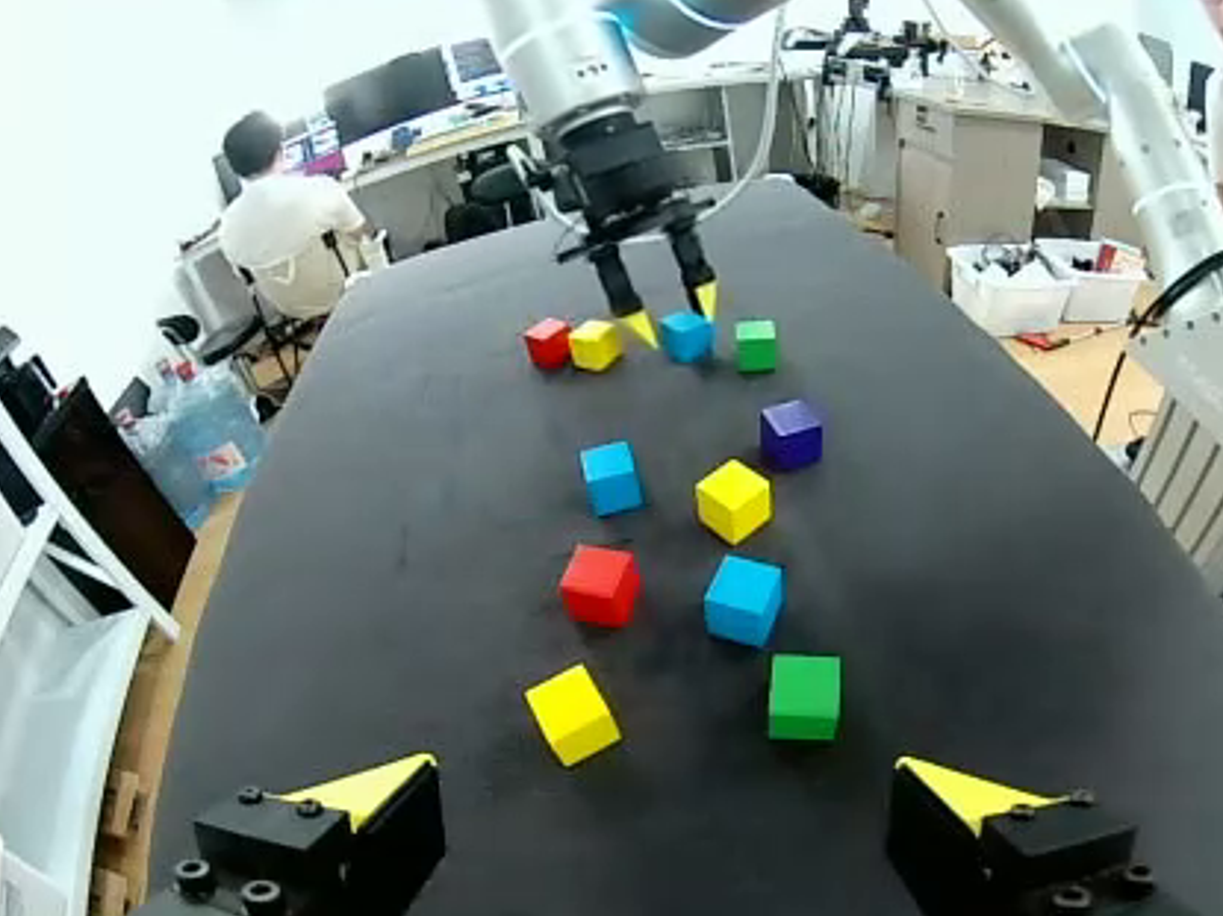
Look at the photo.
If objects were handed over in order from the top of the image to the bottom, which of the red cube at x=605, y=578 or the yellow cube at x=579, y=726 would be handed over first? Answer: the red cube
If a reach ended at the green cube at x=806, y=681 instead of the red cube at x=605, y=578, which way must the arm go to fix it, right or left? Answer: left
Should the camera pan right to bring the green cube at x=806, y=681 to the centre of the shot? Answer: yes
